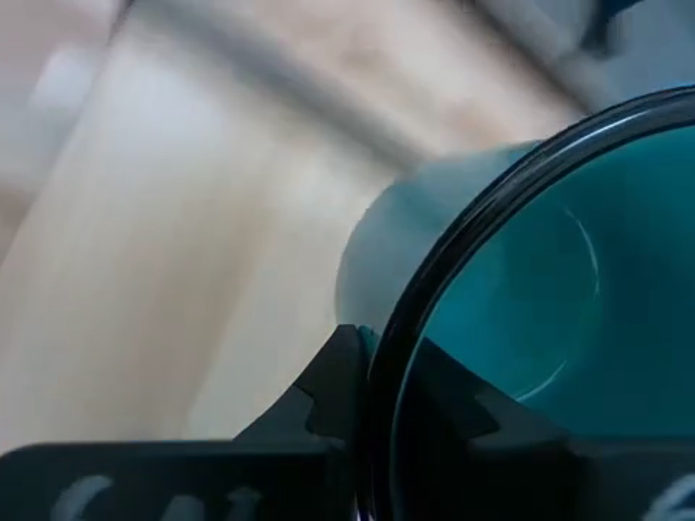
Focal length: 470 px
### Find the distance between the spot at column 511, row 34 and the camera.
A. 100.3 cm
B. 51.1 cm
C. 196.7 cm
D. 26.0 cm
B

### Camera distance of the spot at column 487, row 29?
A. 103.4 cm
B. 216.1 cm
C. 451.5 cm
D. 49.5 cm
D

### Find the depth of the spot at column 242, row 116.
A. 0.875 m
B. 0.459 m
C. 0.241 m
C

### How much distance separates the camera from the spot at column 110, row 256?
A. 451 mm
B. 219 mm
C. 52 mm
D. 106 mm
B

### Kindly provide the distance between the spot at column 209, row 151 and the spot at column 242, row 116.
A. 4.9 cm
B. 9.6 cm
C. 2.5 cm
C

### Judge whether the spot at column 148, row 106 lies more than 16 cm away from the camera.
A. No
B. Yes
B

